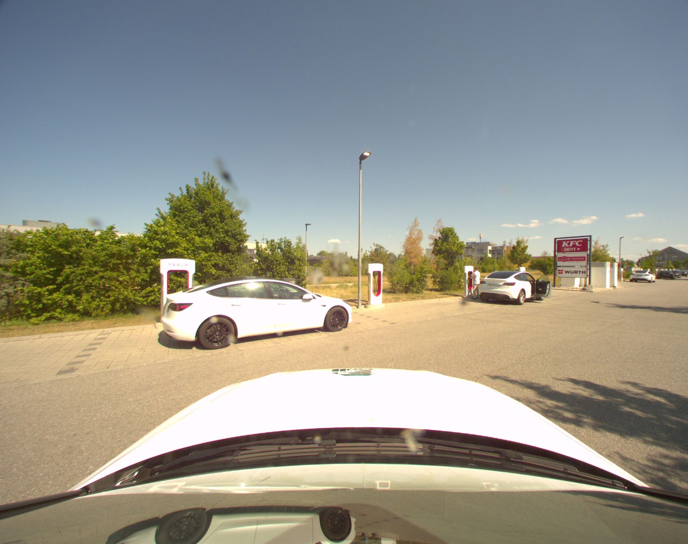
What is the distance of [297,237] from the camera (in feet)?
112

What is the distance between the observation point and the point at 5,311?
7.74 metres

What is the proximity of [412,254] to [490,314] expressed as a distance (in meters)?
26.6

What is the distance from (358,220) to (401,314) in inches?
159

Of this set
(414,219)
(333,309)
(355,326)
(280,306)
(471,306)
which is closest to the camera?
(280,306)

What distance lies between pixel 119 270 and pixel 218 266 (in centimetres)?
381

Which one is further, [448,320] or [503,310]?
[503,310]

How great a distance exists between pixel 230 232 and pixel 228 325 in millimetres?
7643

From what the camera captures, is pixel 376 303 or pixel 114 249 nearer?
pixel 114 249

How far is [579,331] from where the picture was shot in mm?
6578

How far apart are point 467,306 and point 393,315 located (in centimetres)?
443

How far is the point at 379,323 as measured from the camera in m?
7.87

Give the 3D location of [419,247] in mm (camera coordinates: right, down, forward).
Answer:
(9820, -3081, 35770)

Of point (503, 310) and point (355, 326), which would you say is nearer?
point (355, 326)

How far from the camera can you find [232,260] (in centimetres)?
1206

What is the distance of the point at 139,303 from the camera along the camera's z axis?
8.19 metres

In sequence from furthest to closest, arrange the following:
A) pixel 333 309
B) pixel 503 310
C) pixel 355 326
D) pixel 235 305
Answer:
pixel 503 310 → pixel 355 326 → pixel 333 309 → pixel 235 305

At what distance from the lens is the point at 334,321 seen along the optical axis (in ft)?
22.9

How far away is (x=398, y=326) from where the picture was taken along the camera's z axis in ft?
24.4

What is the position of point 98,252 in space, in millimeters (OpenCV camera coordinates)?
(-7686, -543, 7889)

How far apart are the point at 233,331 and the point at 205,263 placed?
5222 millimetres

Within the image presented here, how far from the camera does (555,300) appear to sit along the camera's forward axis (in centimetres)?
1419

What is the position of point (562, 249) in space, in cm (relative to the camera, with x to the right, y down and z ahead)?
(1837, -178, 2218)
